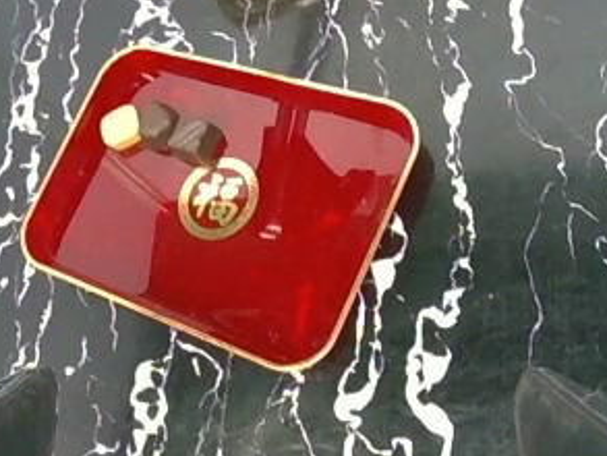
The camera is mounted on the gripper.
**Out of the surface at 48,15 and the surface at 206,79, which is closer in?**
surface at 206,79

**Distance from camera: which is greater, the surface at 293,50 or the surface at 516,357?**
surface at 293,50

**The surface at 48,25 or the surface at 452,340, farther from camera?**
surface at 48,25

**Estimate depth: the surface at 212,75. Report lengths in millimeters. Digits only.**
540

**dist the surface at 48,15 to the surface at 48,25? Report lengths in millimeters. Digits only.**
10

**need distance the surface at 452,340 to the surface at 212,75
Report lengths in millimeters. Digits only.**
238

